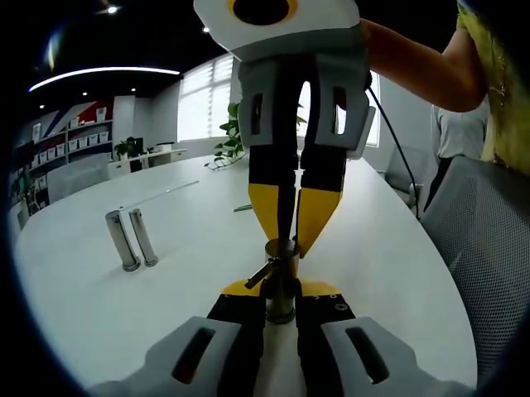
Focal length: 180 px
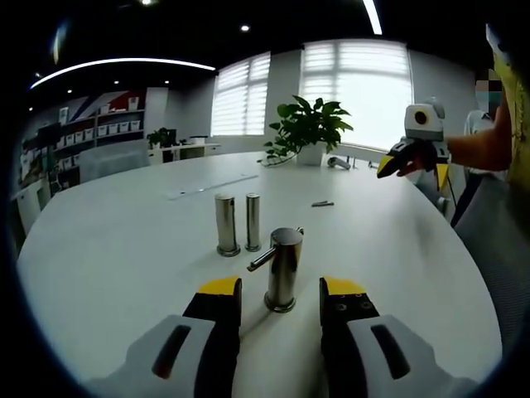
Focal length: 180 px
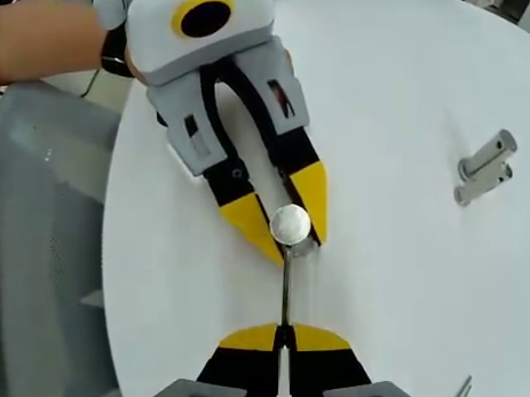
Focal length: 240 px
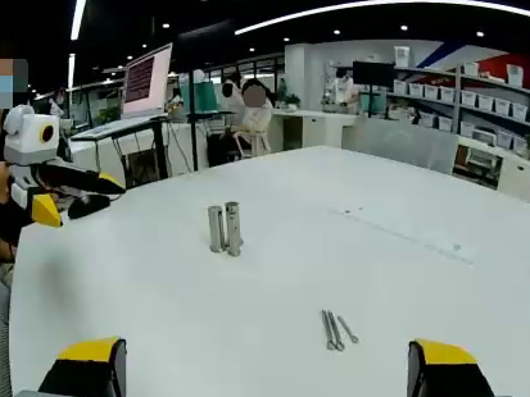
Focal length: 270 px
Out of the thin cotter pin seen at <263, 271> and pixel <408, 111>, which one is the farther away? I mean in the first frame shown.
Probably pixel <408, 111>.
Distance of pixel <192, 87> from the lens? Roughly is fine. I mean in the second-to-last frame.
Pixel <192, 87> sits about 12 cm away.
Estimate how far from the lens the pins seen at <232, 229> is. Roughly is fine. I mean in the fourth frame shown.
About 36 cm.
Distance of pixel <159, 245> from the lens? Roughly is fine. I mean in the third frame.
Roughly 19 cm from the viewpoint.
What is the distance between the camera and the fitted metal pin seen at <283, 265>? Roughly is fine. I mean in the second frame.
10 cm.
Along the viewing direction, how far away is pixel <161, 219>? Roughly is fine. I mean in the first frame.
It's about 25 cm away.
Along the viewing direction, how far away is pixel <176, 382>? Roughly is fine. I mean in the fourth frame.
Around 18 cm.
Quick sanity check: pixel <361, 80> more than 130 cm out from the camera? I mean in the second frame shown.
yes
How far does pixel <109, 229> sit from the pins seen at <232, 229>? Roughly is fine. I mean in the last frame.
roughly 26 cm
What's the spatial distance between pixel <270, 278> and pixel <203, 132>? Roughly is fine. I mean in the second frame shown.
I'd say 484 cm.
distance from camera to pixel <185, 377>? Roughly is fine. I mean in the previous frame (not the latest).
I'd estimate 15 cm.
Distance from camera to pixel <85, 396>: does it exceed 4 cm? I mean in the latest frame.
yes
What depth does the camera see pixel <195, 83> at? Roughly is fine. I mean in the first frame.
Roughly 298 cm.
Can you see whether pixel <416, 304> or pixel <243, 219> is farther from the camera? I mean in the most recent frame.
Pixel <243, 219>, I'd say.
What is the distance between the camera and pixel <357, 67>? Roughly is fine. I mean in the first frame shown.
Depth: 6 cm.
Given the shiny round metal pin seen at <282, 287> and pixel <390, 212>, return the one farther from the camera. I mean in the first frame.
It's pixel <390, 212>.
